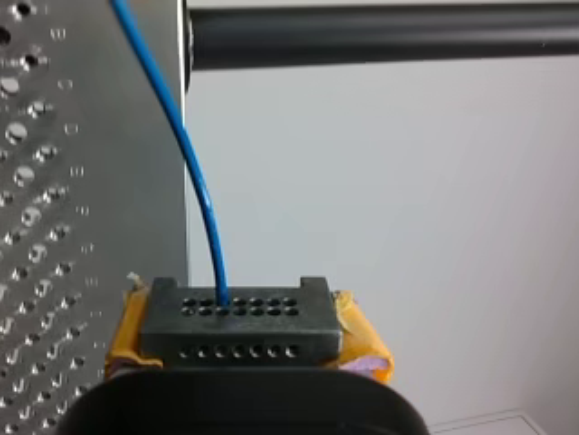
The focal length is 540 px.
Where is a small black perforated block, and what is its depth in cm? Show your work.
Pixel: (277, 325)
Edge pixels: (143, 321), (337, 321)
Apparent size = 337 - 143 = 194 px
Actual size ≈ 4.0 cm
Depth = focal length * actual size / apparent size = 540 * 4.0 / 194 = 11.1 cm
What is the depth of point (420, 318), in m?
1.248
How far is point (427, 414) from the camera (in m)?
1.401
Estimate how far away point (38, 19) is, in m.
0.218
